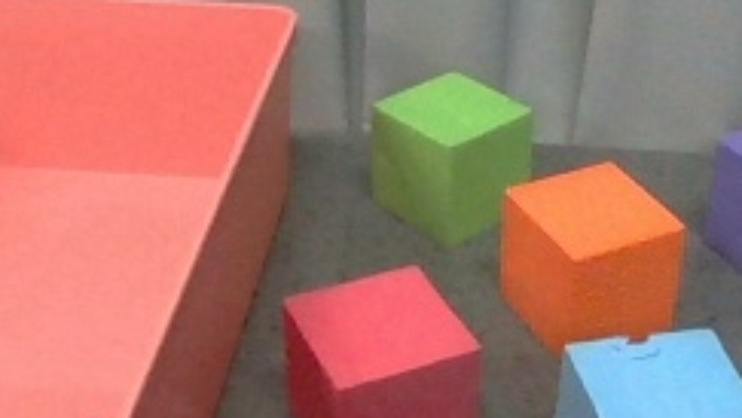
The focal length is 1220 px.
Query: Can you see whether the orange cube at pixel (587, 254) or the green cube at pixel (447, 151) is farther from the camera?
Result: green cube
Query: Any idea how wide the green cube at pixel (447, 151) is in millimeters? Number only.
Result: 82
